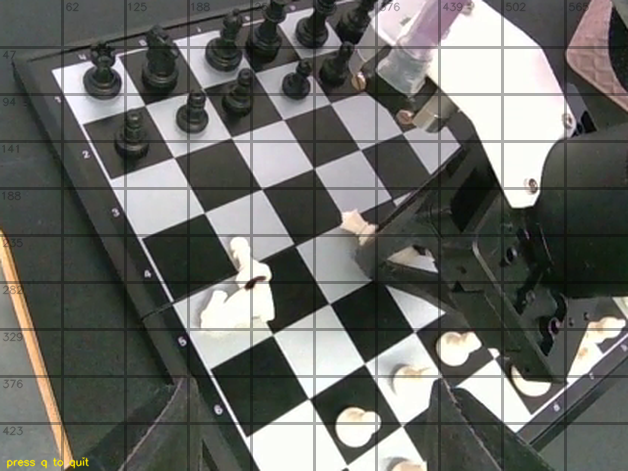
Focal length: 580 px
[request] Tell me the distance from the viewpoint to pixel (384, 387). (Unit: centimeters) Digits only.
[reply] 26.4
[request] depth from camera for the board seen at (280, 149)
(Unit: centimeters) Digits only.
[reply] 29.6
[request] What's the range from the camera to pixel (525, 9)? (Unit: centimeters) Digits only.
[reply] 44.3
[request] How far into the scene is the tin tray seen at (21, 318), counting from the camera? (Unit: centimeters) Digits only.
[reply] 18.8
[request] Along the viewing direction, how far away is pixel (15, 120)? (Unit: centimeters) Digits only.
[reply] 27.3
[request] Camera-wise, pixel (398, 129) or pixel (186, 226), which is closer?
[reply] pixel (186, 226)
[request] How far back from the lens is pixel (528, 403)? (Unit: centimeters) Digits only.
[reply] 28.5
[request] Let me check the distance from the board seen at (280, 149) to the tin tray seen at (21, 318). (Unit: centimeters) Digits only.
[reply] 15.0
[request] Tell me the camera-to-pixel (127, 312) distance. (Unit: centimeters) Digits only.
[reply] 25.5
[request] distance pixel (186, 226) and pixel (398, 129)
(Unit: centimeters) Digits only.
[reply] 13.6
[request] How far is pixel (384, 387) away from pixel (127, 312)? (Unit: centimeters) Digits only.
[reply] 11.9
